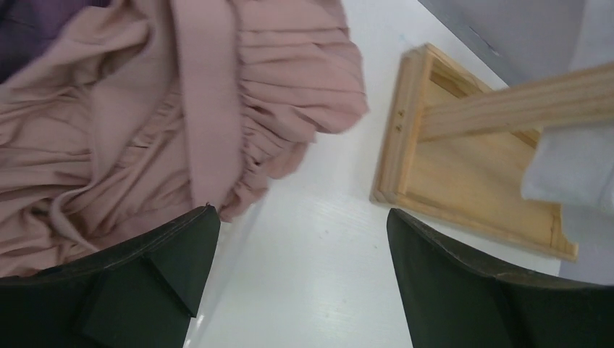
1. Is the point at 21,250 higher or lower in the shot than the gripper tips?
The point at 21,250 is lower in the shot.
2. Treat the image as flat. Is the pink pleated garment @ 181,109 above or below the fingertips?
In the image, the pink pleated garment @ 181,109 is above the fingertips.
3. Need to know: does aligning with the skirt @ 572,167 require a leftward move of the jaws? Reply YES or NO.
NO
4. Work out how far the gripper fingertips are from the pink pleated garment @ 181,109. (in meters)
Estimated at 0.142 meters.
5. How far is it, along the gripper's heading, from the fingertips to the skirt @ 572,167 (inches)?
Roughly 4.3 inches ahead of the tips.
